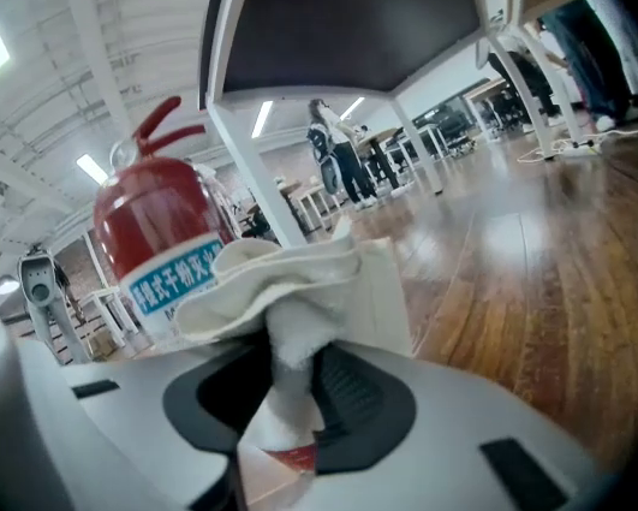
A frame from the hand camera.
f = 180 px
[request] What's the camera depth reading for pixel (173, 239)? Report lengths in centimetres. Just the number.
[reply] 11.1
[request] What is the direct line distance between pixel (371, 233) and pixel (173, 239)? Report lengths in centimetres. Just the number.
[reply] 105.1
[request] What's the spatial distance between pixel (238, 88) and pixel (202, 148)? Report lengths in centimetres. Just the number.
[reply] 448.4
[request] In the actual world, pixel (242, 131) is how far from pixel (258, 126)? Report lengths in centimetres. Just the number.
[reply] 372.7
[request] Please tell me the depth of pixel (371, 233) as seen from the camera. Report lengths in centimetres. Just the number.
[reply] 106.6
